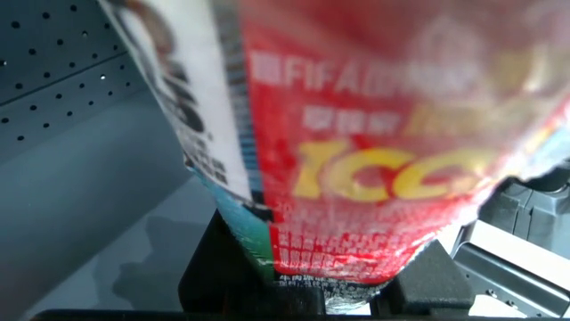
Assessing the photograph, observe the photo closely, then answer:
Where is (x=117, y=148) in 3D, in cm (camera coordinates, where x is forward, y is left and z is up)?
(32.2, 18.7, 1.7)

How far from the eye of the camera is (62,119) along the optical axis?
0.313m

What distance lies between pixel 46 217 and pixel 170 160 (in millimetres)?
122

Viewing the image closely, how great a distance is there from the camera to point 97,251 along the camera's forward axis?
0.836 feet

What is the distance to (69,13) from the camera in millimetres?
280

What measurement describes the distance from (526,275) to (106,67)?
588mm

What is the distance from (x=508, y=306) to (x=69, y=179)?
536mm

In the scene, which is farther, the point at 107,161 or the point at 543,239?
the point at 543,239

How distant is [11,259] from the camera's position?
0.784 feet

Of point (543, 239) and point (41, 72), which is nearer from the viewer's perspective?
point (41, 72)

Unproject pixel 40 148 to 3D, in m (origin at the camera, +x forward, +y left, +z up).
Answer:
(0.302, 0.257, 0.016)

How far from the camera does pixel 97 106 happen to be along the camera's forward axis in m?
0.335

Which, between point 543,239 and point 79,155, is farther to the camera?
point 543,239

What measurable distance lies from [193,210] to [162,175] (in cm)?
5.7

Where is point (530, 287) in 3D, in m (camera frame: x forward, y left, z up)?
(0.378, -0.323, -0.162)

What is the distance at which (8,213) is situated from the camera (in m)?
0.260

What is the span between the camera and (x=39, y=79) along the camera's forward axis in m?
0.284

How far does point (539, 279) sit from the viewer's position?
0.381 m

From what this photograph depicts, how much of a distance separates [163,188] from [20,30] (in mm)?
189

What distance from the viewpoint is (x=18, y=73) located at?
0.270 metres

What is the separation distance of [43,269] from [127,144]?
14.3 centimetres
